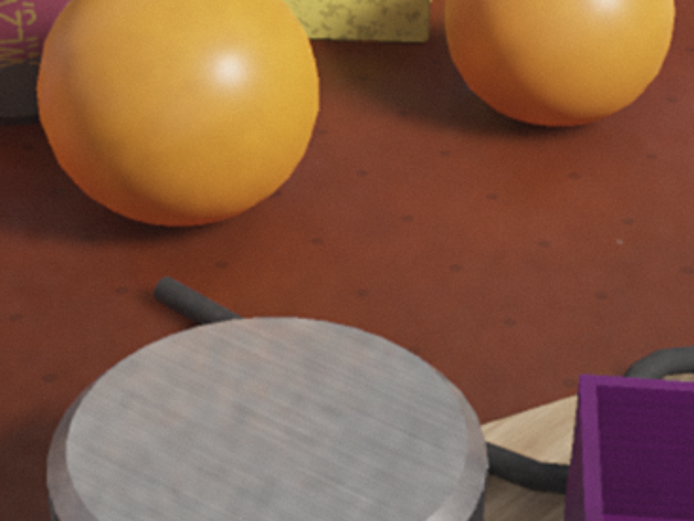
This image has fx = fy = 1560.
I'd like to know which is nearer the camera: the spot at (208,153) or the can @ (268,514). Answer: The can @ (268,514).
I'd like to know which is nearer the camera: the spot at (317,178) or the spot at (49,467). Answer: The spot at (49,467).
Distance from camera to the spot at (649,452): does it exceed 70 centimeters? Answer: No.
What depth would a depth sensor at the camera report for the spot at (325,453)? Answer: 29.7 centimeters.
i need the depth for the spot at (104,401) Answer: 31.0 centimeters.
